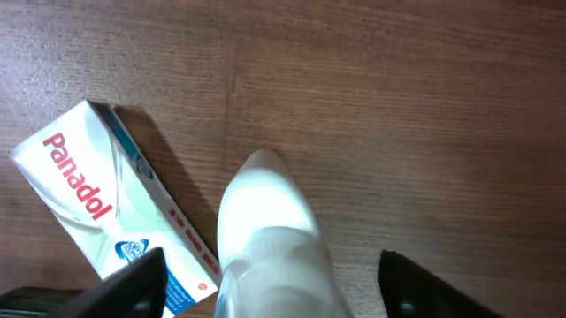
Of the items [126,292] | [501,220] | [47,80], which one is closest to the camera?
[126,292]

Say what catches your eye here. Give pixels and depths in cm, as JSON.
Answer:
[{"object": "Panadol box", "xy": [88, 199], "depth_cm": 14.2}]

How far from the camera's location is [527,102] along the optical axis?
18.1cm

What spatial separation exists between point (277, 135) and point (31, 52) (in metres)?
0.147

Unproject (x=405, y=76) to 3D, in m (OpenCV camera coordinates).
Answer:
(0.077, -0.050, 0.175)

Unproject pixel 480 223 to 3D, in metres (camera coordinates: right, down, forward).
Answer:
(0.131, 0.043, 0.186)

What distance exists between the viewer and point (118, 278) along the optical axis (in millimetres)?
69

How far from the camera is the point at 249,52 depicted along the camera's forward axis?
16.8 cm

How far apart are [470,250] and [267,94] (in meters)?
0.167

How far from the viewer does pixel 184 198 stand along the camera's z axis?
6.80 inches

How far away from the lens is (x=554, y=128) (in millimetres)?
184

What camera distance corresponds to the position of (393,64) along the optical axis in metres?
0.174

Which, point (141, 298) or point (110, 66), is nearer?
point (141, 298)

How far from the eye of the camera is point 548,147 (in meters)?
0.185

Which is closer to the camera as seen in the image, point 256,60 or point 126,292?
point 126,292

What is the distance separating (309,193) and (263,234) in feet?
0.345

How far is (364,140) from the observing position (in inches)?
6.96

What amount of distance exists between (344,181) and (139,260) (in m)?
0.127
